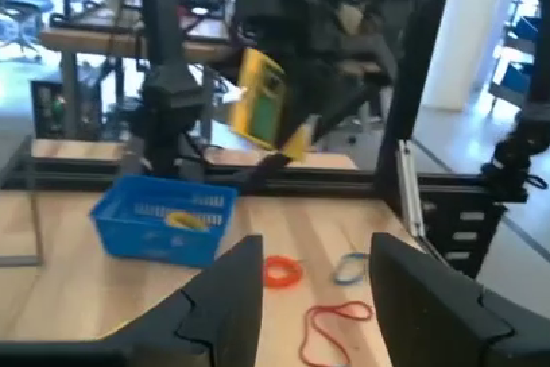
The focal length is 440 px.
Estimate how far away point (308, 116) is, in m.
0.390
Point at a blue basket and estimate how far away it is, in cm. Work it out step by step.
Position in the image: (136, 204)
Edges: (92, 211), (226, 229)
Size in the image = √((226 − 92)² + (229 − 211)²) = 135 px
Real size ≈ 16.3 cm
Distance from the camera = focal length × real size ÷ size in the image = 440 × 16.3 ÷ 135 = 53.1 cm
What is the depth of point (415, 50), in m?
0.632
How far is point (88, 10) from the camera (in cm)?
216.3
